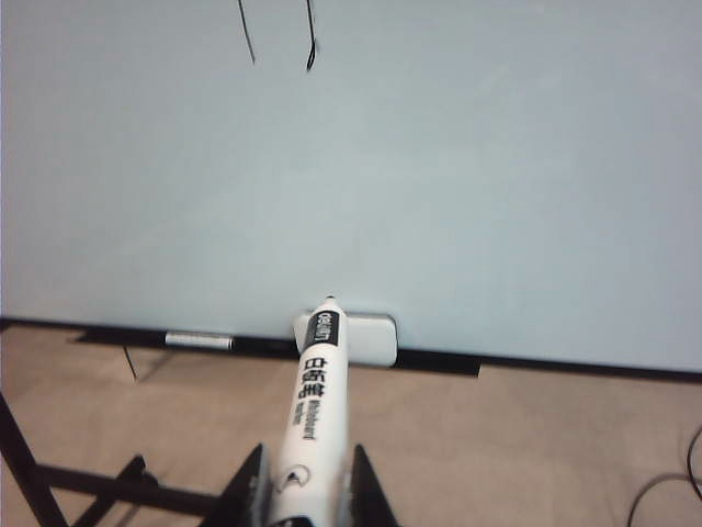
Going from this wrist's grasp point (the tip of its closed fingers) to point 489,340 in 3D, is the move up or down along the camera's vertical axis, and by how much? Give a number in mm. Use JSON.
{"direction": "down", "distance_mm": 53}

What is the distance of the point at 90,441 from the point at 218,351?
1173mm

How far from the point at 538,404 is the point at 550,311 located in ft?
3.415

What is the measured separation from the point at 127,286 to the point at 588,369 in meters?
0.605

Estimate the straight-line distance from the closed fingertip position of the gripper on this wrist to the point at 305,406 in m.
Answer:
0.011

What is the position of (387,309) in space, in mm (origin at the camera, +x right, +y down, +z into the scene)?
(36, 57, 595)

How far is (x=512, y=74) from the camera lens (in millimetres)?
450

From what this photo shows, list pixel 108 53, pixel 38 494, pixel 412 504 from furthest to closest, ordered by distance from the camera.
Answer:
pixel 412 504 > pixel 38 494 > pixel 108 53

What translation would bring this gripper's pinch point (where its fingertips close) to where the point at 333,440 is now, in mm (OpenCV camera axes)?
(4, -2, 2)

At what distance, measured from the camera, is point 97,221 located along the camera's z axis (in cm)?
67.4

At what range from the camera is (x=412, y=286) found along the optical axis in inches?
22.50

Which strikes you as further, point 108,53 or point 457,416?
point 457,416

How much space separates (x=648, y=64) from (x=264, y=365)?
1.613 m

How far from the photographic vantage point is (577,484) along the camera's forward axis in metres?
1.189

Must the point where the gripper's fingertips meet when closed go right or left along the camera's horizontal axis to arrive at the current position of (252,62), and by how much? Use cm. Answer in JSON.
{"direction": "left", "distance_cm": 9.9}

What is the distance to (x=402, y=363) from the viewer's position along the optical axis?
597 mm

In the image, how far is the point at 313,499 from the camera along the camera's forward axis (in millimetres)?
83

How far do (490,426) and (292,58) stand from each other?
119.6cm

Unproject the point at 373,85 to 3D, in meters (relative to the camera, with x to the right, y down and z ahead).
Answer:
(0.016, -0.173, 0.490)

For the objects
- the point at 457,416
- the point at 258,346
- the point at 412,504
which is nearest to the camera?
the point at 258,346

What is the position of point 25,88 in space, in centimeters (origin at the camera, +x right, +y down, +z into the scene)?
(-41.0, -21.4, 61.7)

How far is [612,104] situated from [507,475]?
41.50 inches

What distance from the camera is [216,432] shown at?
152.7 centimetres

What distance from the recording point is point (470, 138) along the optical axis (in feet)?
1.588

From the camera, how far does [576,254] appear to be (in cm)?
50.0

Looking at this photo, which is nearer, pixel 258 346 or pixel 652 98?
pixel 652 98

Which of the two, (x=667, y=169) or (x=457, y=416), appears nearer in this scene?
(x=667, y=169)
